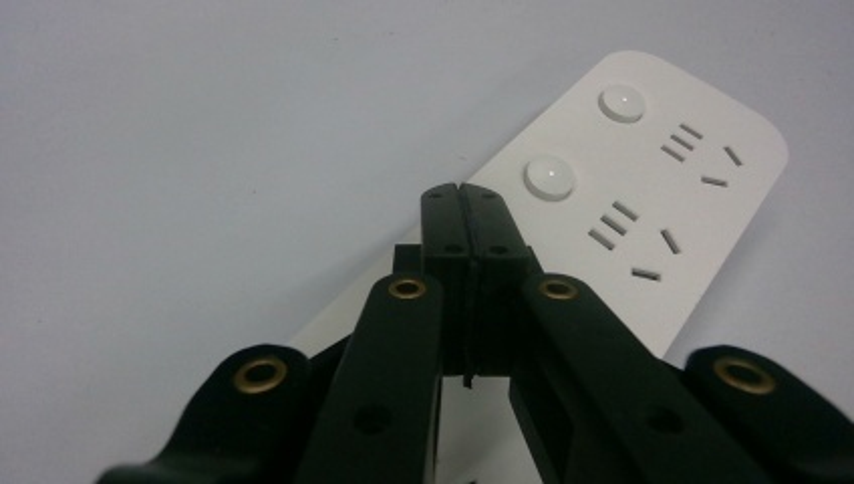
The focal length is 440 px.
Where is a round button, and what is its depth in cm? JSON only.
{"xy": [550, 178], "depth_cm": 12.7}
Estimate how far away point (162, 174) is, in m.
0.16
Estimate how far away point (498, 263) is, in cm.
8.1
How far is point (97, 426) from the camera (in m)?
0.12
